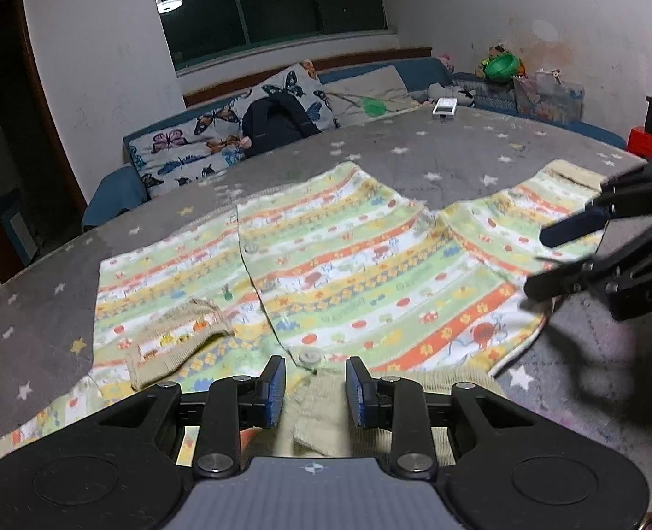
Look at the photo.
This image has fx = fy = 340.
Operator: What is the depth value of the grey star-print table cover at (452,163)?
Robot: 41.5 cm
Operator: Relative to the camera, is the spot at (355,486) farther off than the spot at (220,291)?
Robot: no
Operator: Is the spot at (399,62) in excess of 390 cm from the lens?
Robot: no
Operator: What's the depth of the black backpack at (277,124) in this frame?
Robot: 148.2 cm
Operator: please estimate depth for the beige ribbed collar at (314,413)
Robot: 15.5 cm
